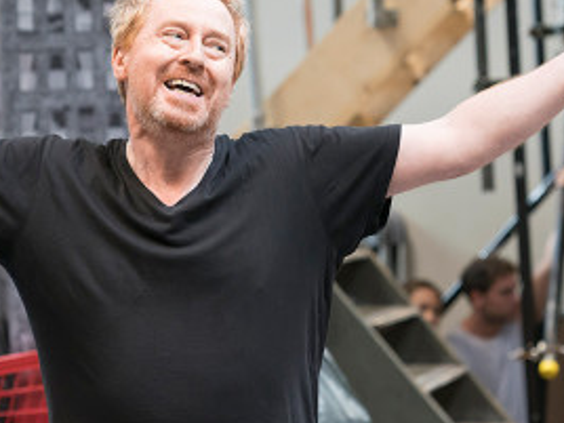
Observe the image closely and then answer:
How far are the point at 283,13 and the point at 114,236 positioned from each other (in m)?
6.69

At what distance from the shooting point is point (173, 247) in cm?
208

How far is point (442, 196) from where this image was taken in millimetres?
8333

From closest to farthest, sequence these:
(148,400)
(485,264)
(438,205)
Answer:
1. (148,400)
2. (485,264)
3. (438,205)

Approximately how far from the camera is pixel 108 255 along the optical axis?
2.09 meters

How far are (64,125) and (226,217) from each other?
280cm

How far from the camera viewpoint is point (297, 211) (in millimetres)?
2161

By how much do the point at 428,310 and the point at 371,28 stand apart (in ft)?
3.90

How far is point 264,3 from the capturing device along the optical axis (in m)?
8.73

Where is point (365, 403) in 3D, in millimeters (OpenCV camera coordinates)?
(264, 609, 5266)

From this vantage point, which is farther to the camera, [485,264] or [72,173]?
[485,264]

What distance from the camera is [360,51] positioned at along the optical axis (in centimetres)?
666

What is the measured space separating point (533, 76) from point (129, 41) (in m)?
0.55

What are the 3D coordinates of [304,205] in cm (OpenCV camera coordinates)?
(3, -1, 217)

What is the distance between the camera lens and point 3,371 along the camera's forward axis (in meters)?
4.53

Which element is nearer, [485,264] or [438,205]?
[485,264]

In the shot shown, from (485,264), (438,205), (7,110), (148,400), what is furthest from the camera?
(438,205)

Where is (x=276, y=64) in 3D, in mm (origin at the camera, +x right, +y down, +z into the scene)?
(-28, -775, 8735)

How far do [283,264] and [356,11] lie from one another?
457 centimetres

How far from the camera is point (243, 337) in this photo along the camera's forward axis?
6.81 feet

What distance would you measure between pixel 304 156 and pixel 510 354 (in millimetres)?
4580

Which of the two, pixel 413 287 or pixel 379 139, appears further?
pixel 413 287

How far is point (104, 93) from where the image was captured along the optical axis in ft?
15.9
